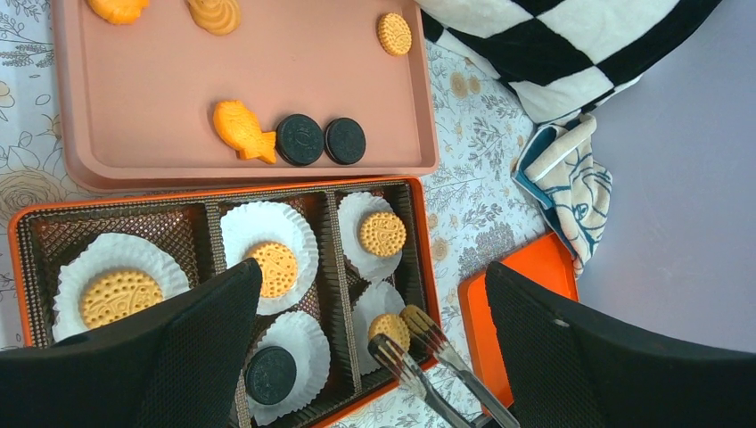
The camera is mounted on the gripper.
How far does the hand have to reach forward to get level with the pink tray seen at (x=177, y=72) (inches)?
7.6in

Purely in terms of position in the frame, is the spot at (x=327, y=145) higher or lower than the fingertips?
higher

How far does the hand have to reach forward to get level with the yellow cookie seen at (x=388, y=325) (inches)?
3.1in

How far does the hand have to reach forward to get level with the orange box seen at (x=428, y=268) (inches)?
5.5in

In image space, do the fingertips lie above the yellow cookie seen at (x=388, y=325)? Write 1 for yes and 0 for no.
1

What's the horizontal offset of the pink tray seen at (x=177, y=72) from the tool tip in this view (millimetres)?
155mm left

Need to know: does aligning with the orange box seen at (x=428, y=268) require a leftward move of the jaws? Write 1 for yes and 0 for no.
0

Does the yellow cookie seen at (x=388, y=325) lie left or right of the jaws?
right

